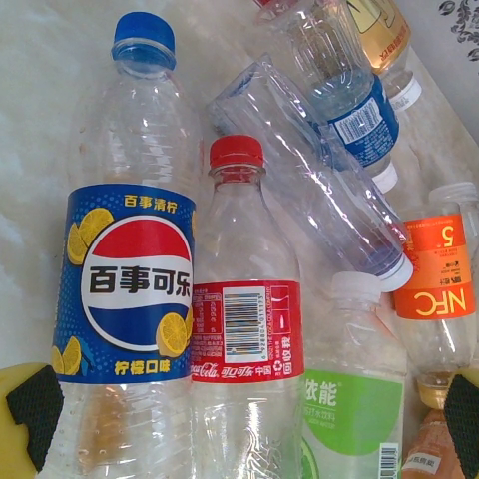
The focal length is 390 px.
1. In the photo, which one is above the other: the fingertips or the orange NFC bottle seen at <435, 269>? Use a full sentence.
In the photo, the orange NFC bottle seen at <435, 269> is above the fingertips.
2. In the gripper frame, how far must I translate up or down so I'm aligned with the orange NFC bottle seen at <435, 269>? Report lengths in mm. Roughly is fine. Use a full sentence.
In gripper coordinates, the vertical correction needed to align with the orange NFC bottle seen at <435, 269> is 72 mm down.
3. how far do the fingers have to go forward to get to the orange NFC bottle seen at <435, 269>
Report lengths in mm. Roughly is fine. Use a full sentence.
Only counting the approach direction, the orange NFC bottle seen at <435, 269> is forward of the fingertip plane by 181 mm.
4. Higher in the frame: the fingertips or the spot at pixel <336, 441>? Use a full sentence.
In the frame, the fingertips appear higher than the spot at pixel <336, 441>.
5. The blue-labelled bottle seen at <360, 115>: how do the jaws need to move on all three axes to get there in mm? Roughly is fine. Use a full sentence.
The three-part move needed to put the fingertips on the blue-labelled bottle seen at <360, 115> is 71 mm to the right, 35 mm up and 198 mm forward.
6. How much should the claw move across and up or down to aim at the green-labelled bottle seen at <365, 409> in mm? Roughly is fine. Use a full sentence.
To aim the arm at the green-labelled bottle seen at <365, 409>, jog it 63 mm to the right and 106 mm down.
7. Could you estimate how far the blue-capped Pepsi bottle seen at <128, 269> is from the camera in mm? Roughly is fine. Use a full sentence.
The blue-capped Pepsi bottle seen at <128, 269> is at a depth of 152 mm.
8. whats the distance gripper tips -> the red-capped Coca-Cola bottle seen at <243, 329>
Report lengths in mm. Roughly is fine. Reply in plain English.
Distance from the fingertips to the red-capped Coca-Cola bottle seen at <243, 329>: 84 mm.
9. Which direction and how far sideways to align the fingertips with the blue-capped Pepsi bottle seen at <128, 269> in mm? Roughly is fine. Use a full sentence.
The lateral shift required before the jaws line up with the blue-capped Pepsi bottle seen at <128, 269> is 48 mm to the left.
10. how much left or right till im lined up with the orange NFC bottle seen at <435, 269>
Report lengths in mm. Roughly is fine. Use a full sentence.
Measured sideways from the fingers, the position of the orange NFC bottle seen at <435, 269> is 135 mm to the right.
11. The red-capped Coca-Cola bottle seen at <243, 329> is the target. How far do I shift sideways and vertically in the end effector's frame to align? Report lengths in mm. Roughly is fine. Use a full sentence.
The in-plane displacement from the gripper axis to the red-capped Coca-Cola bottle seen at <243, 329> amounts to 4 mm to the left and 41 mm down.
